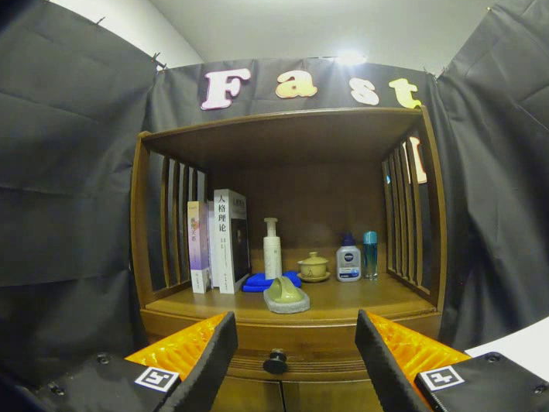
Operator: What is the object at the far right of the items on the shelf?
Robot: It is a teal bottle standing upright.
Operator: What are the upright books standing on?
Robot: The wooden cabinet's shelf
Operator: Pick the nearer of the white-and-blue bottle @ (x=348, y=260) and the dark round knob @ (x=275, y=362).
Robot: The dark round knob.
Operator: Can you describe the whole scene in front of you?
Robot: I'm facing a wooden cabinet with an open shelf and slatted sides, set against dark fabric with colourful letters above it. On the shelf are some books, a white pump bottle, a blue cloth, a slipper-like green and grey item, a small lidded cup and two other bottles. My two gripper fingers, with orange parts and black-and-white markers, reach in from the bottom of the view.
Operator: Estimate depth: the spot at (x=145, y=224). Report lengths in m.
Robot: 0.460 meters.
